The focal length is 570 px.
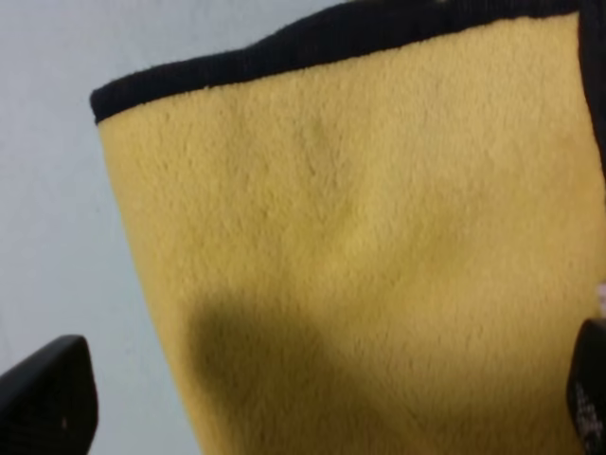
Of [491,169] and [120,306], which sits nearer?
[491,169]

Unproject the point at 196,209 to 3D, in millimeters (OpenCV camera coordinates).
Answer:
(-31, -4, 168)

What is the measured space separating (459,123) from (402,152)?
1.7 cm

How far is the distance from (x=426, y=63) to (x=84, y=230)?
131mm

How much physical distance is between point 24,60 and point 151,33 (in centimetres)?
4.9

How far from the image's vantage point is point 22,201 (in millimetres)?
212

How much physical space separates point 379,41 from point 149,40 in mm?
82

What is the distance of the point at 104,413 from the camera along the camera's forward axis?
0.700 ft

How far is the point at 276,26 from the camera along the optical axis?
187 millimetres

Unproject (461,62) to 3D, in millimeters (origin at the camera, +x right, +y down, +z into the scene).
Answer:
(44, -45, 159)

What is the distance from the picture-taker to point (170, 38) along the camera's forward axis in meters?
0.196

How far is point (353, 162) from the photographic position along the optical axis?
6.46 inches

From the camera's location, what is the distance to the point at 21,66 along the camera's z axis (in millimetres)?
207

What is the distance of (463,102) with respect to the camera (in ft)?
0.520

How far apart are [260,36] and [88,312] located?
0.380ft

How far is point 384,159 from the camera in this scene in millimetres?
162

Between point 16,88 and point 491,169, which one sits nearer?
point 491,169

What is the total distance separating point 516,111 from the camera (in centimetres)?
15.7

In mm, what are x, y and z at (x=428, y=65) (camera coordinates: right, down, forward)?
(35, -44, 161)

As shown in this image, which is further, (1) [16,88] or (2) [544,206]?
(1) [16,88]

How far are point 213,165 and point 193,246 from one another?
2.5 centimetres
